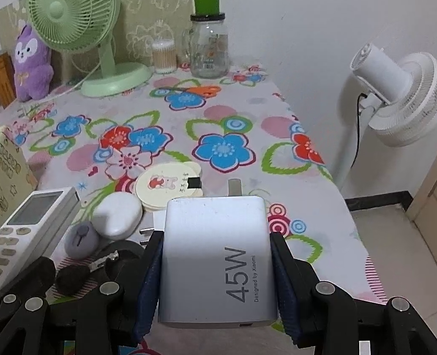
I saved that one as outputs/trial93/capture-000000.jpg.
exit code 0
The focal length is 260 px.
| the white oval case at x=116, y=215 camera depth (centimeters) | 23.7 |
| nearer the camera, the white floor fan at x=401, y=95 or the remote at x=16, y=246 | remote |
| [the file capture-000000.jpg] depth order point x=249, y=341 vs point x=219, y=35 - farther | point x=219, y=35 |
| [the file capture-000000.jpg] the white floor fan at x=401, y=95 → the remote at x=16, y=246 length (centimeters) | 73.5 |
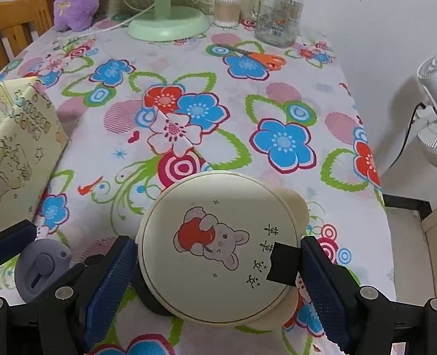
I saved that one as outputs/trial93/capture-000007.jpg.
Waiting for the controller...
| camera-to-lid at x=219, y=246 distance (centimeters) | 11.0 |
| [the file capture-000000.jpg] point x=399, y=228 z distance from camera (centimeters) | 105.6 |
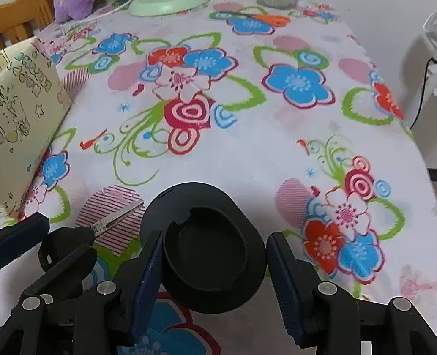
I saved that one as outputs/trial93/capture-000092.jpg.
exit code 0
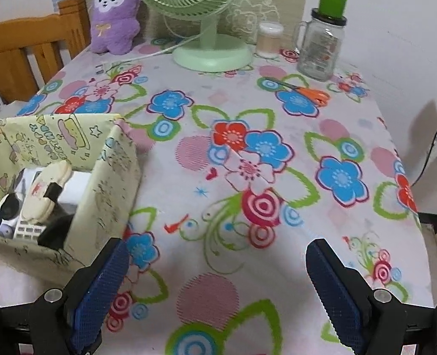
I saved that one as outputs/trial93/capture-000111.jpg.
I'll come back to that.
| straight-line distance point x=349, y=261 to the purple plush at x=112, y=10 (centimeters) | 63.0 |
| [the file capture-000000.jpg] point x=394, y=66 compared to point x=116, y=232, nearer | point x=116, y=232 |
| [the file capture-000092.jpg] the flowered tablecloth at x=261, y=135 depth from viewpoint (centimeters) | 21.7 |
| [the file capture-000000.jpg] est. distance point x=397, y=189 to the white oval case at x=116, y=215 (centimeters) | 130.6 |
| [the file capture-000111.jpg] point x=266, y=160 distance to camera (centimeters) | 33.4 |
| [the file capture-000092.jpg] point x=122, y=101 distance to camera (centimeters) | 25.6 |
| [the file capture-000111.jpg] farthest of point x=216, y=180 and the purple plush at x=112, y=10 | purple plush at x=112, y=10 |
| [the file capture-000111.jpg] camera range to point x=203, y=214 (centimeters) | 28.2 |
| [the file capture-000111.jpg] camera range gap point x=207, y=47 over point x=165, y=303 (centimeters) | 27.1 |
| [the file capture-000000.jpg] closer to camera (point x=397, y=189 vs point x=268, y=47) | point x=268, y=47 |
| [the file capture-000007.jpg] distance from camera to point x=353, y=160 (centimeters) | 28.9 |
